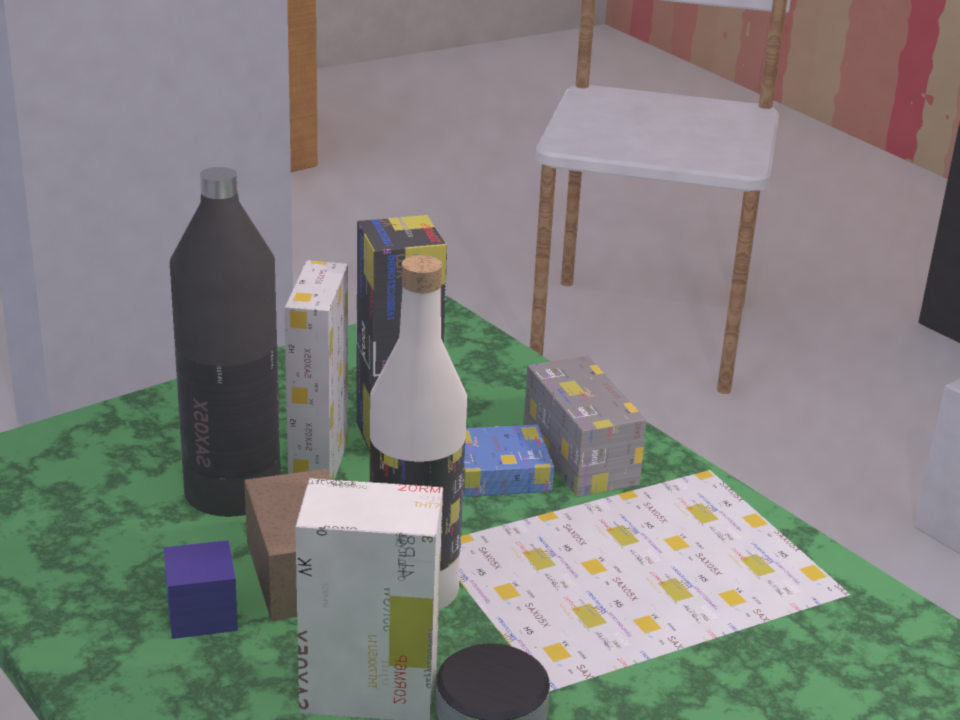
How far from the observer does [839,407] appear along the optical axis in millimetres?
2976

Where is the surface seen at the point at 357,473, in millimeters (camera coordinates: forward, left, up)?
(1431, 115, -107)

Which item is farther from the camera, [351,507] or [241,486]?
[241,486]

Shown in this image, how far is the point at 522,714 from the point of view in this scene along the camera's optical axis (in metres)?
1.107

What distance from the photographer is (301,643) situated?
3.643 feet

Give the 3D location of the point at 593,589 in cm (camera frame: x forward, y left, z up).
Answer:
(129.1, -9.6, -19.5)

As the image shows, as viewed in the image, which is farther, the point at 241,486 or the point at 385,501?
the point at 241,486

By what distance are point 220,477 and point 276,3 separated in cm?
143.9

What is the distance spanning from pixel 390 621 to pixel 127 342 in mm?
1696

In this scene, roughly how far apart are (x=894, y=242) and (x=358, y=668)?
2.827 meters

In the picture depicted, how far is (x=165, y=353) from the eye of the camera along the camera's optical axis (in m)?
2.744

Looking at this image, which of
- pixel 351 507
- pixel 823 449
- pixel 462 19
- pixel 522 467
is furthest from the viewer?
pixel 462 19

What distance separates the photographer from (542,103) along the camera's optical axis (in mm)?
4439

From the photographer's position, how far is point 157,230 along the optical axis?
262.6 centimetres

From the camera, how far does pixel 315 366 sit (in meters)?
1.334

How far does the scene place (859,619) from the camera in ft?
4.168

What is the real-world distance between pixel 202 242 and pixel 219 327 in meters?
0.073
